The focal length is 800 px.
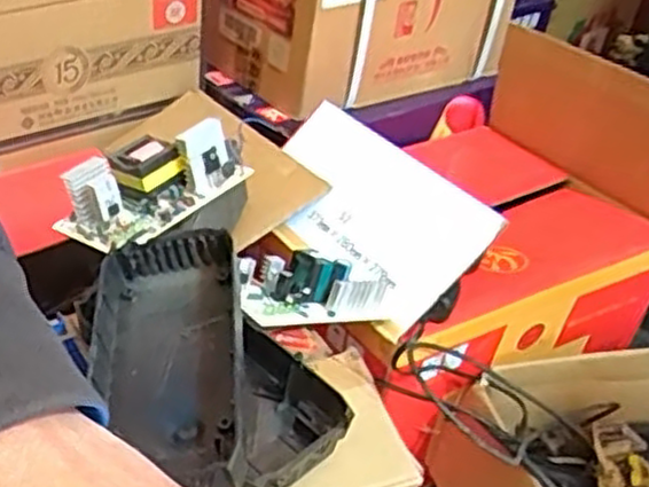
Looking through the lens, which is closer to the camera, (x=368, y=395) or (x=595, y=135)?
(x=368, y=395)

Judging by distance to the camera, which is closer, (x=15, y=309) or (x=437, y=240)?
(x=15, y=309)

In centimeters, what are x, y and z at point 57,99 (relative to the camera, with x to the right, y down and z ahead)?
(-30.9, -16.9, 89.6)

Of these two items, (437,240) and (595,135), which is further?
(595,135)

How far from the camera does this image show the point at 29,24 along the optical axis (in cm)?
83.0

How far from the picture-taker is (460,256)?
0.742m

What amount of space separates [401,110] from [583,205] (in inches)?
9.26

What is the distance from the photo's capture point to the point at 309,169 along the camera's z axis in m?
0.875

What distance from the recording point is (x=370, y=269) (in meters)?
0.785

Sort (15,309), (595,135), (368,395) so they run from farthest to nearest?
1. (595,135)
2. (368,395)
3. (15,309)

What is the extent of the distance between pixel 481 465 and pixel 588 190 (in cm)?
36.4

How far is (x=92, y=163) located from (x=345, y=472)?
0.343 metres

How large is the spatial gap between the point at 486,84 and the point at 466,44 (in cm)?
6.9

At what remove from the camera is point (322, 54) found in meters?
0.921

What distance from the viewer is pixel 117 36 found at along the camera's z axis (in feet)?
2.963

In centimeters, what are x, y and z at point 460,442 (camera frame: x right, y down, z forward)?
(13.0, 20.1, 83.4)

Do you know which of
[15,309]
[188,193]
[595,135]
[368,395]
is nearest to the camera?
[15,309]

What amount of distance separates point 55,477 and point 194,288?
1.305ft

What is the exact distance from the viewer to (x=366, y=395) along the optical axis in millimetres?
635

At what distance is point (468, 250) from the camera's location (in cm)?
73.7

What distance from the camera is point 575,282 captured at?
33.91 inches

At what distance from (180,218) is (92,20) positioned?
1.063 feet

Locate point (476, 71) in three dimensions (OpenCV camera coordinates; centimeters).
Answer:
(18.4, -21.8, 111.0)
